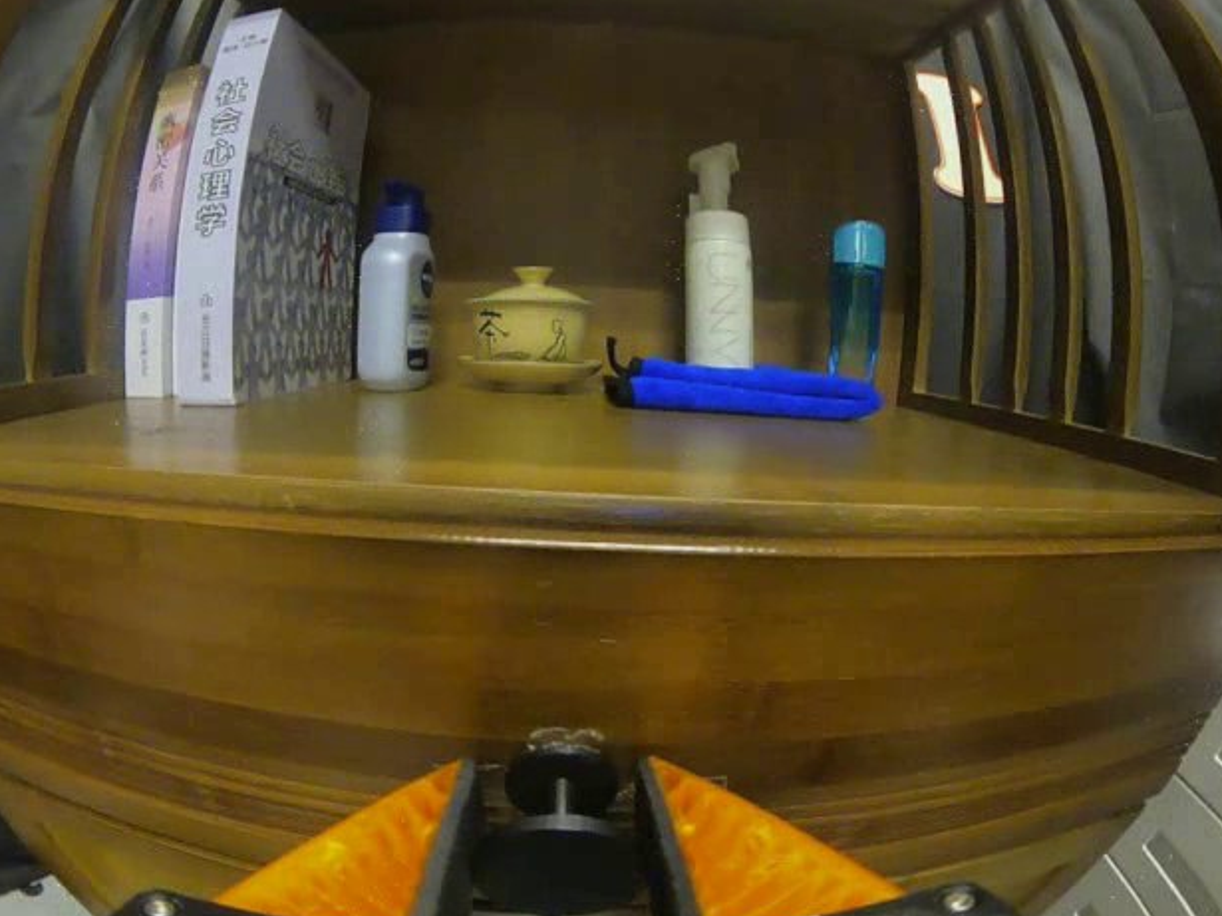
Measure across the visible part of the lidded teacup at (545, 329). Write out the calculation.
Actual size ≈ 6.6 cm
Opposite edges: (473, 329), (587, 329)
Apparent size = 587 - 473 = 114 px
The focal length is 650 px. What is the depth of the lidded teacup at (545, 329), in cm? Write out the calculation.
Depth = focal length · actual size / apparent size = 650 · 6.6 / 114 = 37.6 cm
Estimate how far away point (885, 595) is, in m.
0.147
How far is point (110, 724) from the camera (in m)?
0.160
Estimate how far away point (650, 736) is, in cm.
15.6
